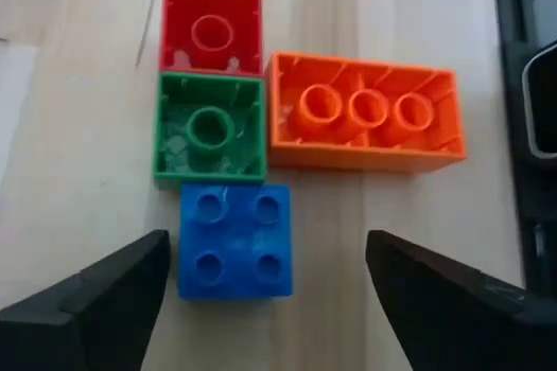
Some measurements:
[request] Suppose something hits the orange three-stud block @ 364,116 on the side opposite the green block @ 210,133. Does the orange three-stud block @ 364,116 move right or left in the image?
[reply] Left
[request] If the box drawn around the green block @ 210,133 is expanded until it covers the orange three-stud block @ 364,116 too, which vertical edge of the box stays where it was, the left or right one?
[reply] Left
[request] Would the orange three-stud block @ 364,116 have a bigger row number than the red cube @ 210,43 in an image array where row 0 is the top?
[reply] Yes
